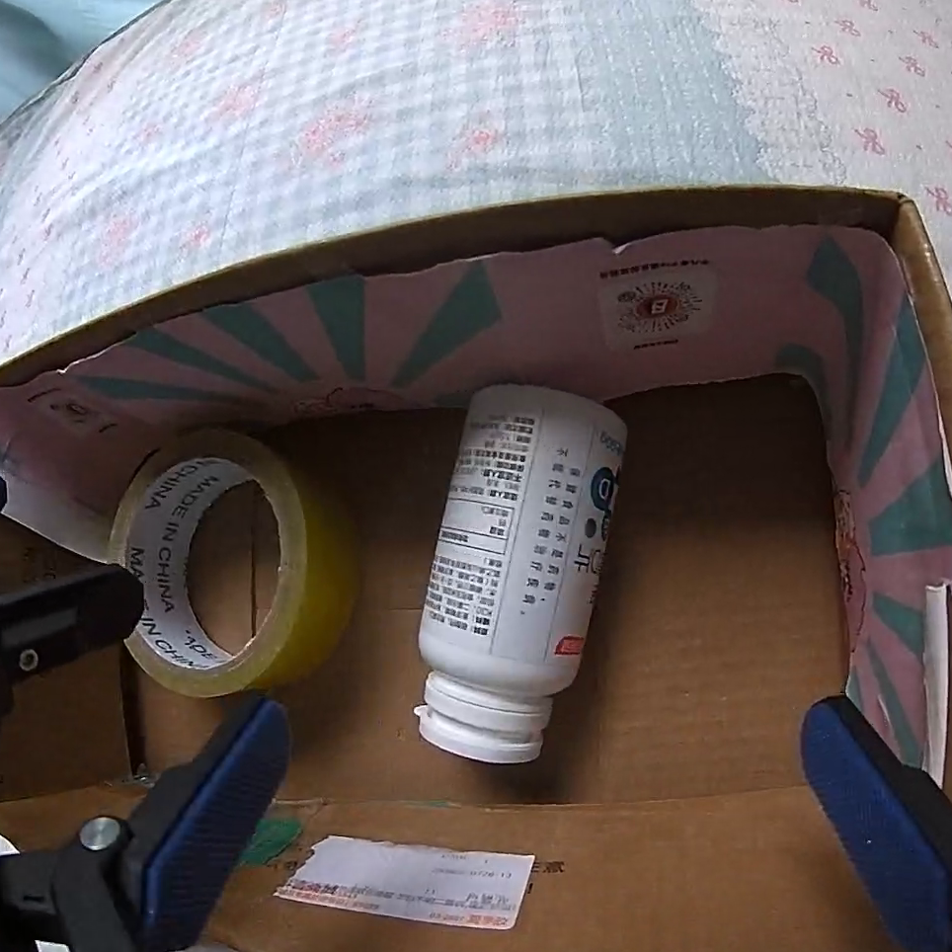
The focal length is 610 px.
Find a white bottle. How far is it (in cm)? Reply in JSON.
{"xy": [520, 544], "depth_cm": 16.0}
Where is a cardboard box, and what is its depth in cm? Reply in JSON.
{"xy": [690, 878], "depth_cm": 13.0}
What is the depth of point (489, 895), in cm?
13.1
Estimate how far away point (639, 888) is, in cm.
12.9
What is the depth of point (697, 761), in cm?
18.1
